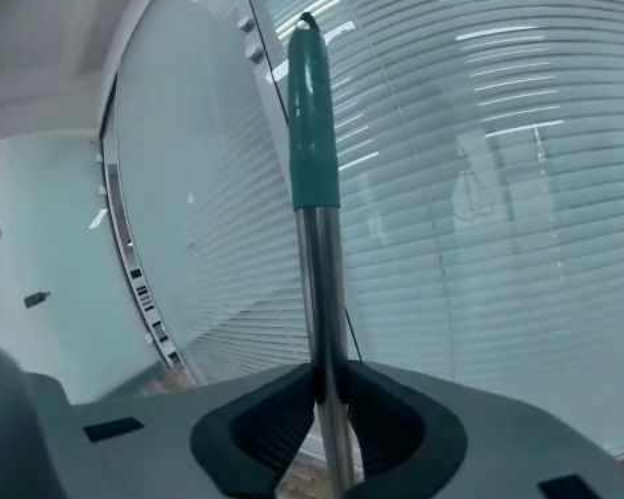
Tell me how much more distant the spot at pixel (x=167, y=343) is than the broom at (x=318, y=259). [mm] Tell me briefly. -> Around 1581 millimeters deeper.
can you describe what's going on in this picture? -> a dark two-fingered gripper is holding an upright metal pole with a teal grip on top. behind it are large glass panels with horizontal blinds, and a bit of wood-look floor shows near the bottom. whatever is at the lower end of the pole is out of view.
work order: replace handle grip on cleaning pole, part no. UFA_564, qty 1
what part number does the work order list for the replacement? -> UFA_564
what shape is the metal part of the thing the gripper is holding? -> it's a long, straight, narrow cylinder.
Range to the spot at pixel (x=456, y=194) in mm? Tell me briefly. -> Somewhere near 207 millimeters.
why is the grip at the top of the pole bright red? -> it's not red, it's teal
